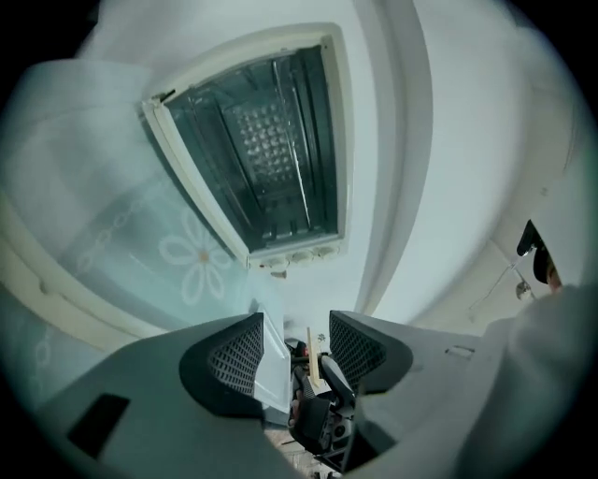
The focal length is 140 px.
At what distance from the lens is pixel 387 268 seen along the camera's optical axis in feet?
2.93

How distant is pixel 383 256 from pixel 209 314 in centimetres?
102.8

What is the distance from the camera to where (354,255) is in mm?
954

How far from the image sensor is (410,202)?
1.814 ft

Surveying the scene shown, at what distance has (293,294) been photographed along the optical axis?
1.14m

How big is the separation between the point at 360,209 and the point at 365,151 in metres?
0.30

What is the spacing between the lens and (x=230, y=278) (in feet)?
0.97

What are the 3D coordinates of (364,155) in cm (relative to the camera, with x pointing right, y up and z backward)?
(28.8, 36.9, -53.6)

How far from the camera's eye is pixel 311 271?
975 mm

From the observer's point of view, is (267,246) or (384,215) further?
(384,215)

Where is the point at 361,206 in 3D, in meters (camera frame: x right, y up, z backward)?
(0.330, 0.178, -0.709)

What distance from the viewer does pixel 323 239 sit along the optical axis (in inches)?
12.01

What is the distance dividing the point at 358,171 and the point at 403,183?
0.23 metres

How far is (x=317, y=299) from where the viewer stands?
4.177 ft

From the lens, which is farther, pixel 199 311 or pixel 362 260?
pixel 362 260

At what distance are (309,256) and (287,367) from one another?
44.5 cm

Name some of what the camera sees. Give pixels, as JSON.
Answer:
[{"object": "wire rack", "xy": [299, 132]}]

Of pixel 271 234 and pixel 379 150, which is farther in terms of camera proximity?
pixel 379 150
